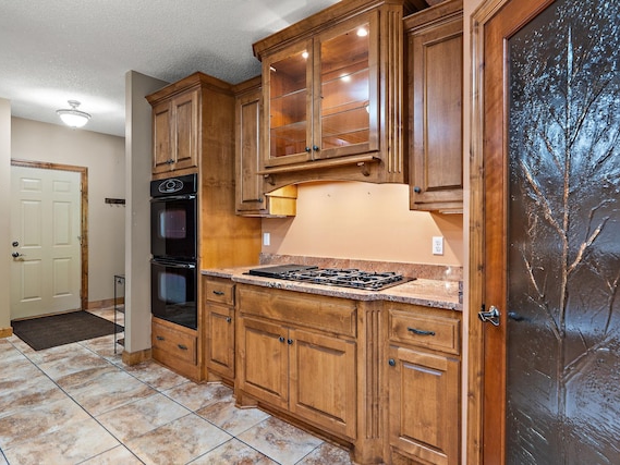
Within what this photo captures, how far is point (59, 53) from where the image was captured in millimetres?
2977

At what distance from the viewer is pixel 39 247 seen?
194 inches

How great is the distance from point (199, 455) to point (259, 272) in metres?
1.09

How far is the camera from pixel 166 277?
125 inches

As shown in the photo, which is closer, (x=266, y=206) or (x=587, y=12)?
(x=587, y=12)

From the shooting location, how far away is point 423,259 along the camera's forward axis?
7.61 feet

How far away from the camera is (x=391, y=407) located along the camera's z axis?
1.83m

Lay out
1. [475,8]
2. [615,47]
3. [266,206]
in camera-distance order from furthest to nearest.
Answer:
[266,206] > [475,8] > [615,47]

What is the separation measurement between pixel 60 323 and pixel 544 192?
540 centimetres

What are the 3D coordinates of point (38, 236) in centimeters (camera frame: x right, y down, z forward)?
(-359, 6, 490)

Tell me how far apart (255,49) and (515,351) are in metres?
2.44

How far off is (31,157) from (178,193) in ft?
10.3

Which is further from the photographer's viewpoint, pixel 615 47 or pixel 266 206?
pixel 266 206

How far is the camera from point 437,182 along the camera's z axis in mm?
1927

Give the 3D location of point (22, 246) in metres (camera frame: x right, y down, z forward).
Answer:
(-3.71, 0.18, 4.78)

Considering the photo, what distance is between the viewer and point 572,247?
3.23 ft

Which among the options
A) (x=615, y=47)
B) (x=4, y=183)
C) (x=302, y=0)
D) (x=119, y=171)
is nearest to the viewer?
(x=615, y=47)

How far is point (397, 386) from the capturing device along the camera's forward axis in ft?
5.94

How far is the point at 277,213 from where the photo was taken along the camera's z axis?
2.92 meters

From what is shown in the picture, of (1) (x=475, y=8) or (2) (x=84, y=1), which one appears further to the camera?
(2) (x=84, y=1)

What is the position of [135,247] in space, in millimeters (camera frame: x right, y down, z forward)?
(-1542, 136, 3254)

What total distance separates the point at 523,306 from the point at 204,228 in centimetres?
233

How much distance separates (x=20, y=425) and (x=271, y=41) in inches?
116
